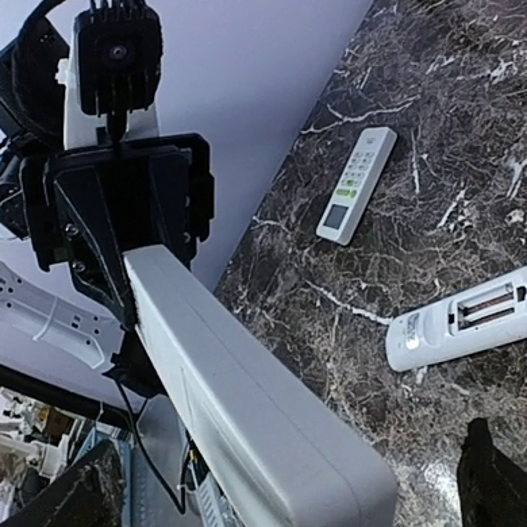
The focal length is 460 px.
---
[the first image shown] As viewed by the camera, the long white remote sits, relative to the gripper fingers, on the right.
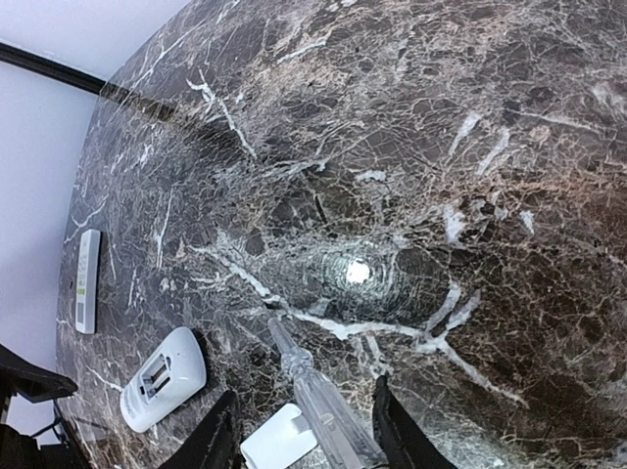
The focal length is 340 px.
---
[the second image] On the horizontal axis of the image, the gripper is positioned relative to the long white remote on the right.
